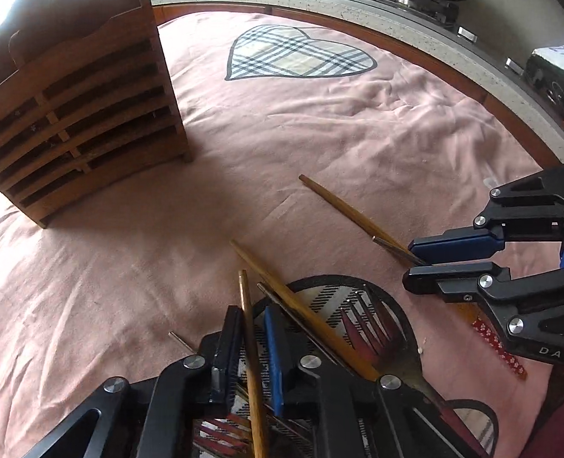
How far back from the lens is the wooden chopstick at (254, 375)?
About 9.9 cm
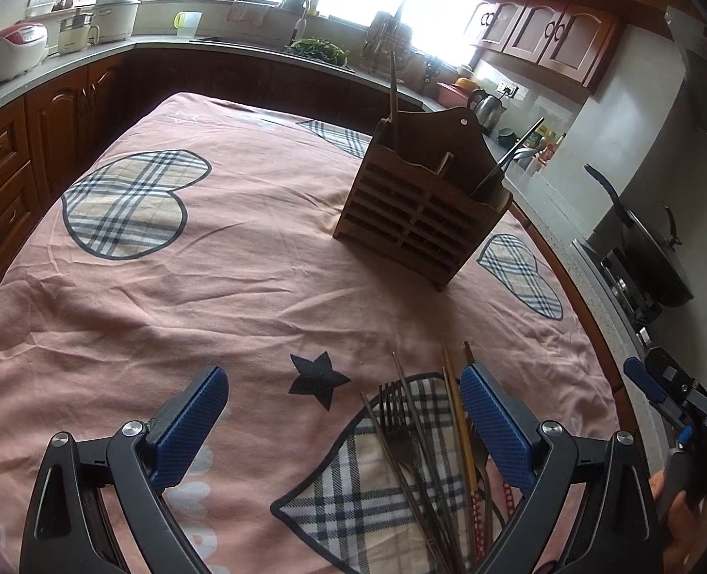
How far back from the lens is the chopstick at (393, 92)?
About 26.5 cm
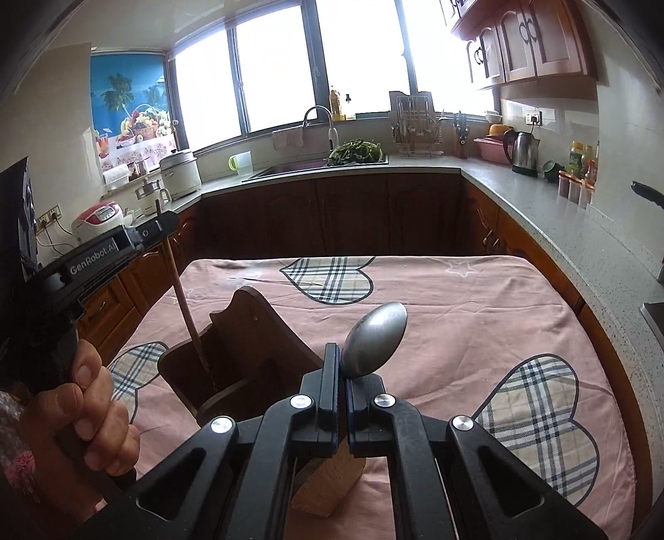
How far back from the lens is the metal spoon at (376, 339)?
About 9.7 cm
